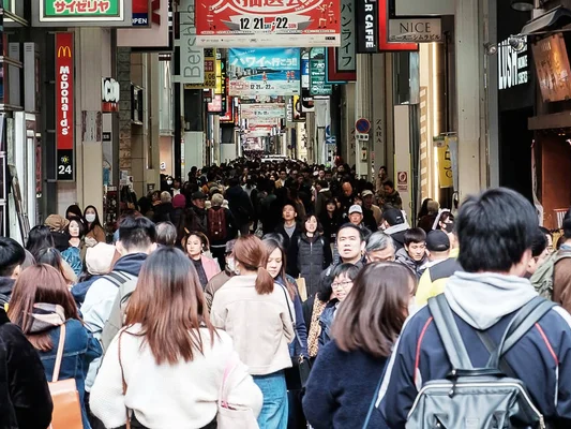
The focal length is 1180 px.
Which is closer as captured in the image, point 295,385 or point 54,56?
point 295,385

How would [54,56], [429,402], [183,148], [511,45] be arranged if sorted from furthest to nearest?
[183,148]
[54,56]
[511,45]
[429,402]

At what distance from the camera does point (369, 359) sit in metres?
4.87

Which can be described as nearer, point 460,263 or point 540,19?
point 460,263

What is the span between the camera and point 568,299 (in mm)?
6724

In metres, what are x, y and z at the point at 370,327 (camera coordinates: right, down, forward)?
(0.34, 0.46, 4.80)

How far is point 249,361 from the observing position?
7628mm

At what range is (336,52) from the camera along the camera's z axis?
106 ft

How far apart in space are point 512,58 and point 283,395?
11.1 m

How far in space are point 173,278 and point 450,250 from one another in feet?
15.5

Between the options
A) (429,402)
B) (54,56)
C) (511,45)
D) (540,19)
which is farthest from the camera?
(54,56)

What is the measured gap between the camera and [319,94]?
43539 mm

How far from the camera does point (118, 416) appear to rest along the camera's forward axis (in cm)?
478

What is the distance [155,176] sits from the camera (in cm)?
3345

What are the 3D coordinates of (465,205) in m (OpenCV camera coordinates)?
(0.57, -0.03, 3.75)

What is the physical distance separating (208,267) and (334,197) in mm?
9029

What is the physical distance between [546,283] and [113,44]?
15.4 meters

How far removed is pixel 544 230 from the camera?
349 inches

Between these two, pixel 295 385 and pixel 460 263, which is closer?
pixel 460 263

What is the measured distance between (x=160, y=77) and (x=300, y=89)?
16.4 m

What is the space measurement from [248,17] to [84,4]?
302 inches

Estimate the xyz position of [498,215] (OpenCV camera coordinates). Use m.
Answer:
(0.65, 0.00, 3.63)

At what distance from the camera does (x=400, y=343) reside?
3.72 meters
